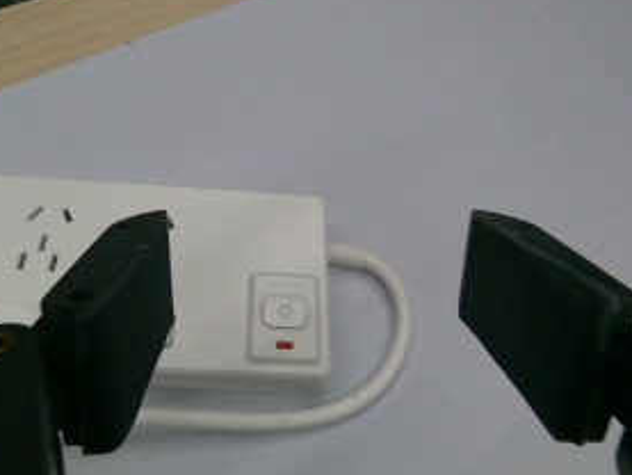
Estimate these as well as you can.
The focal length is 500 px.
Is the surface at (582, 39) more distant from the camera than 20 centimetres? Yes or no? Yes.
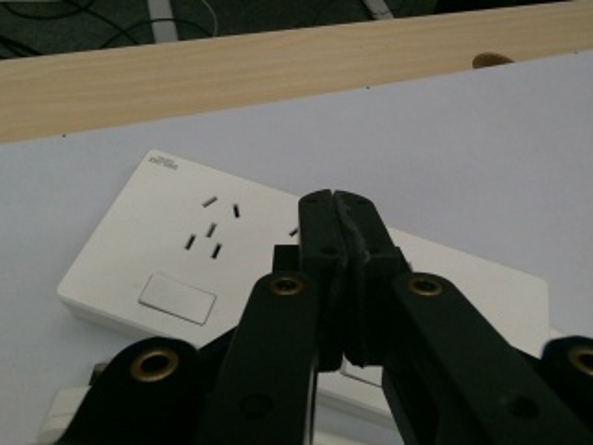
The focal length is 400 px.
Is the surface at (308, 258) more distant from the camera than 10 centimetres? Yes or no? No.
